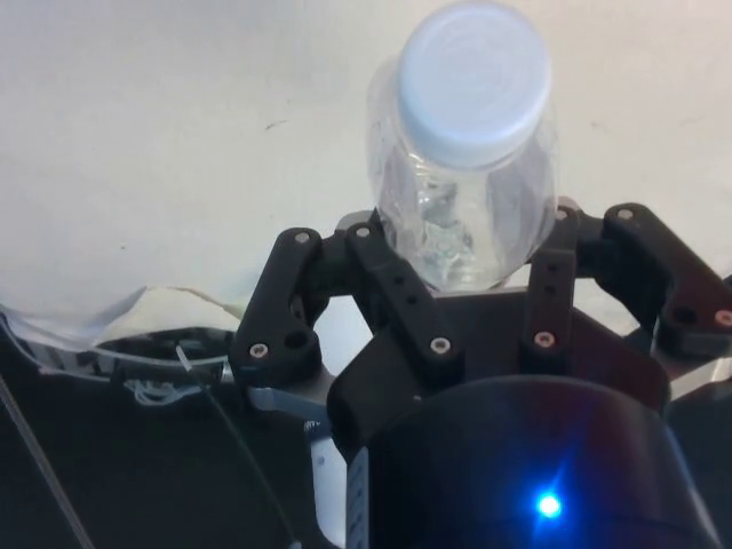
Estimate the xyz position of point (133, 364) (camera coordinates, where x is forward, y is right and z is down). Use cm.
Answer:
(79.0, -26.6, 8.8)

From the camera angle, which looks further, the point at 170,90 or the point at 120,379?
the point at 120,379

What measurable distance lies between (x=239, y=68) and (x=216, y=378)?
19.87 inches

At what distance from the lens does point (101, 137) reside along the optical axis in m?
0.449

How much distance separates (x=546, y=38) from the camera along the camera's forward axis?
40.9cm

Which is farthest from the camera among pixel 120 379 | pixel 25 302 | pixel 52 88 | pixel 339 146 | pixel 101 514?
pixel 101 514

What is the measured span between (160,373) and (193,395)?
5.32 inches

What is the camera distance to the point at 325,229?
59.7 centimetres

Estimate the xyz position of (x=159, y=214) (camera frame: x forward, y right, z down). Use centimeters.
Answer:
(54.7, -16.4, -5.7)

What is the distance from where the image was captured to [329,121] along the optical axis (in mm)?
459

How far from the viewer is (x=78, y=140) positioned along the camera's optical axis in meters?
0.449

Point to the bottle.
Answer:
[468, 149]

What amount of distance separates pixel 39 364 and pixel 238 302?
31.8 cm

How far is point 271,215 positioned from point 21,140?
0.191 m

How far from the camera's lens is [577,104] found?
0.473 meters

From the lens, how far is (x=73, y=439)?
902 millimetres

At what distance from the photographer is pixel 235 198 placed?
0.537m

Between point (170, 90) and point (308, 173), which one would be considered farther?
point (308, 173)
